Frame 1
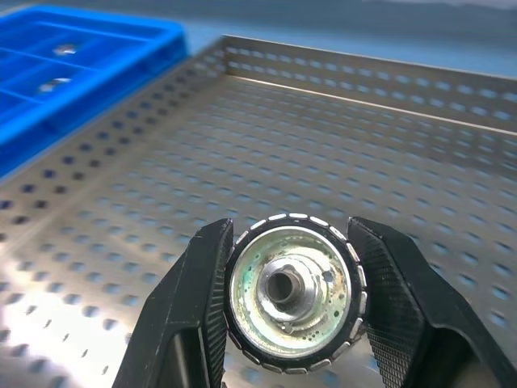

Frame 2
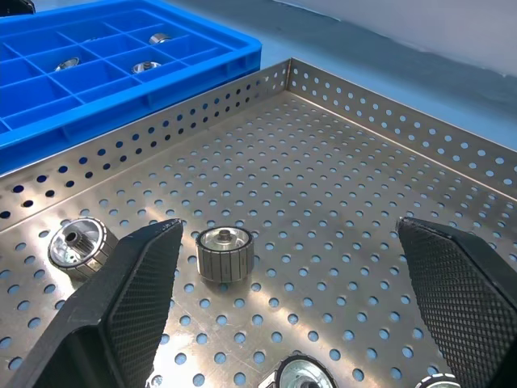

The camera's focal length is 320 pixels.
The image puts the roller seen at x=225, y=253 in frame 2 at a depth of 190 millimetres.
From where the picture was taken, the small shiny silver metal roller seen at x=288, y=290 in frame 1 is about 74 millimetres away.
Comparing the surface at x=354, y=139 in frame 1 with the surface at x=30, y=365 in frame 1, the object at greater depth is the surface at x=354, y=139 in frame 1.
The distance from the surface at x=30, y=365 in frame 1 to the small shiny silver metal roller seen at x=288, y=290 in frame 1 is 155 millimetres.
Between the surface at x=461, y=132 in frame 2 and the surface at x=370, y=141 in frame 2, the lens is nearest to the surface at x=461, y=132 in frame 2.
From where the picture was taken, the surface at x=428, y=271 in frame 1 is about 65 millimetres away.
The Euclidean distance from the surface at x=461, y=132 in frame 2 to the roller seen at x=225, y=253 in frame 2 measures 253 millimetres.
